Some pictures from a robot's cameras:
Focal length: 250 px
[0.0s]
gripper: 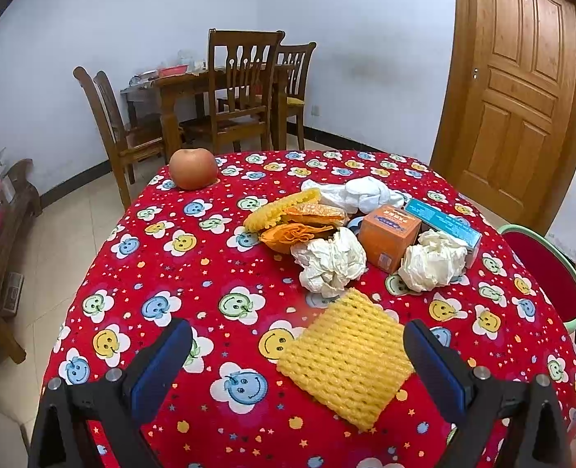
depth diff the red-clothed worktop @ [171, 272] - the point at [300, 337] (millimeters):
71
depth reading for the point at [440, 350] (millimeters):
73
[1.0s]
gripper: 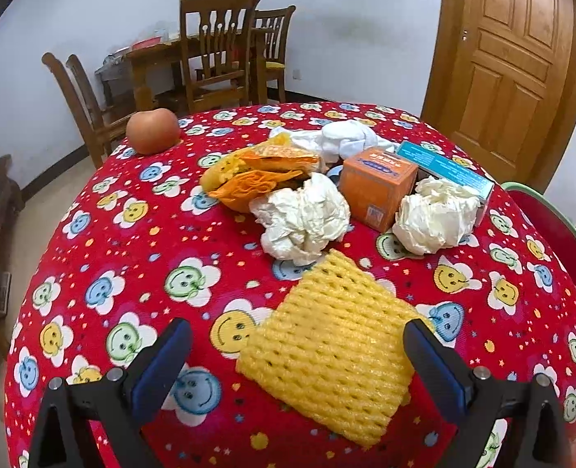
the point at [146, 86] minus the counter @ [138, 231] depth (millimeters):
651
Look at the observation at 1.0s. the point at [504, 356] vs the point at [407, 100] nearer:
point at [504, 356]
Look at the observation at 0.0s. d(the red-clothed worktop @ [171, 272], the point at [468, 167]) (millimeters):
1960
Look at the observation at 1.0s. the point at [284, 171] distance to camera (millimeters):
156
